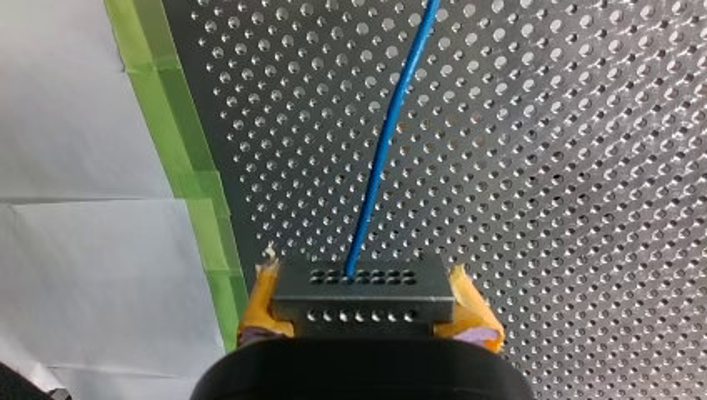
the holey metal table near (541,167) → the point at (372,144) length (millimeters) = 141
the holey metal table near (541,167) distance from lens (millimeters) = 416
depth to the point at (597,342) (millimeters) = 484
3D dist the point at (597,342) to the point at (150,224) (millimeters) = 451
